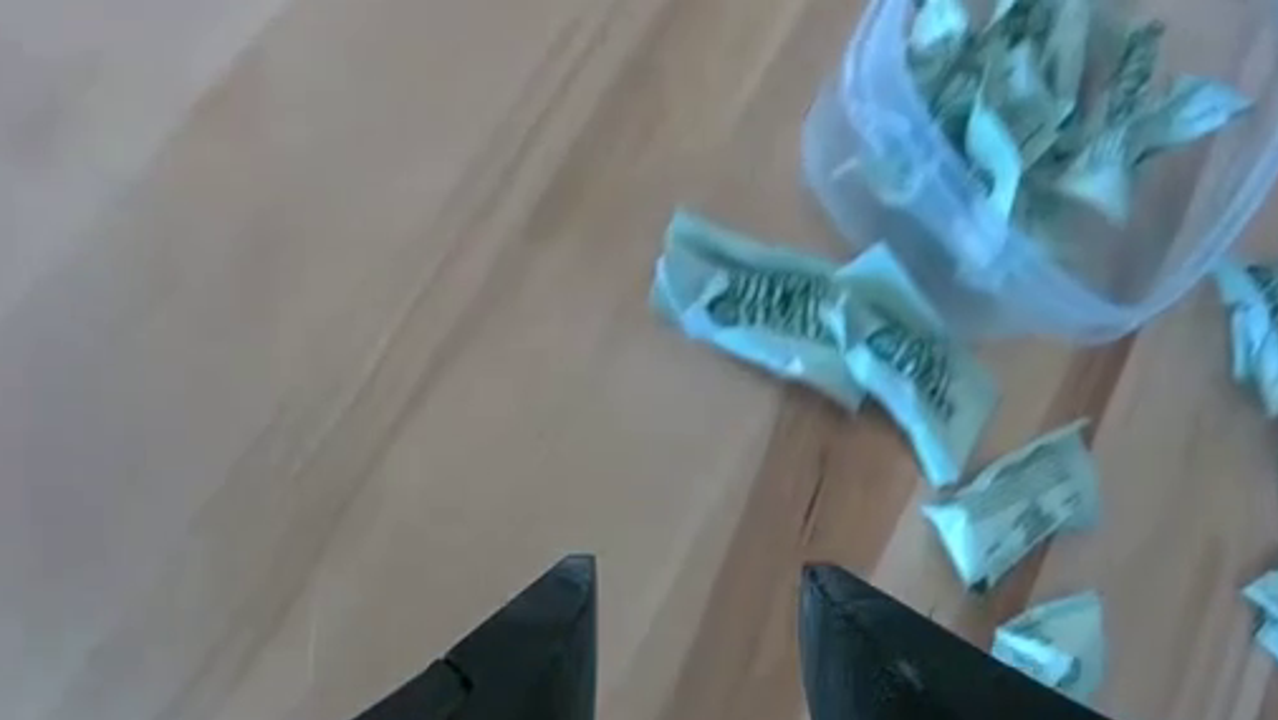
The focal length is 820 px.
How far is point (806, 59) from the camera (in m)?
0.207
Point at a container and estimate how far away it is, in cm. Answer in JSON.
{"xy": [1261, 46], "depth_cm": 26.7}
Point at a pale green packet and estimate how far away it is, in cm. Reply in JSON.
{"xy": [743, 291], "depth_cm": 18.7}
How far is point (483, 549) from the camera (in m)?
0.167
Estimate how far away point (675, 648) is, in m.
0.178
